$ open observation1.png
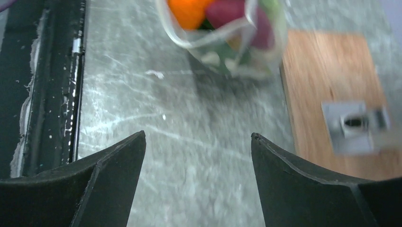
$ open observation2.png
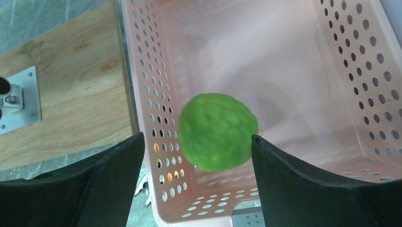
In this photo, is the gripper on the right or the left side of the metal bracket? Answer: right
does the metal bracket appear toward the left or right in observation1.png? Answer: right
